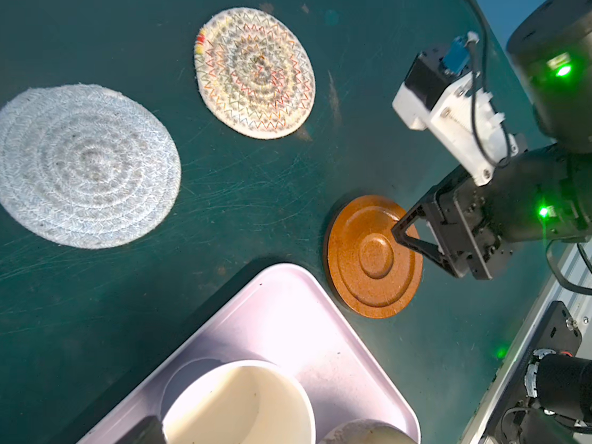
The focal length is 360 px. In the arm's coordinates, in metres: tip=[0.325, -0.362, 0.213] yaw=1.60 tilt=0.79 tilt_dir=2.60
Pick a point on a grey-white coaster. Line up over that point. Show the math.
Grey-white coaster: pixel (81, 156)
Where the gripper would land: (211, 336)
Offset right in the picture ≈ -0.090 m
Offset up in the picture ≈ 0.114 m
Picture right, in the arm's axes = (cos(yaw), sin(yaw)) = (cos(1.60), sin(1.60)) = (-0.029, 1.000)
Picture up, in the arm's axes = (-sin(yaw), cos(yaw)) = (-1.000, -0.029)
Move = offset right × picture right + offset up × picture up = -0.090 × (-0.029, 1.000) + 0.114 × (-1.000, -0.029) = (-0.111, -0.093) m
New position = tip + move = (0.325, -0.362) + (-0.111, -0.093) = (0.214, -0.455) m
Distance to move = √((-0.111)² + (-0.093)²) = 0.145 m
Already lined up (within 0.02 m)? 0.145 ≥ 0.02, so no
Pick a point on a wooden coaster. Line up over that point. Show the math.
Wooden coaster: pixel (372, 267)
Where the gripper would land: (211, 336)
Offset right in the picture ≈ 0.142 m
Offset up in the picture ≈ 0.050 m
Picture right, in the arm's axes = (cos(yaw), sin(yaw)) = (cos(1.60), sin(1.60)) = (-0.029, 1.000)
Picture up, in the arm's axes = (-sin(yaw), cos(yaw)) = (-1.000, -0.029)
Move = offset right × picture right + offset up × picture up = 0.142 × (-0.029, 1.000) + 0.050 × (-1.000, -0.029) = (-0.054, 0.141) m
New position = tip + move = (0.325, -0.362) + (-0.054, 0.141) = (0.271, -0.221) m
Distance to move = √((-0.054)² + 0.141²) = 0.151 m
Already lined up (within 0.02 m)? 0.151 ≥ 0.02, so no
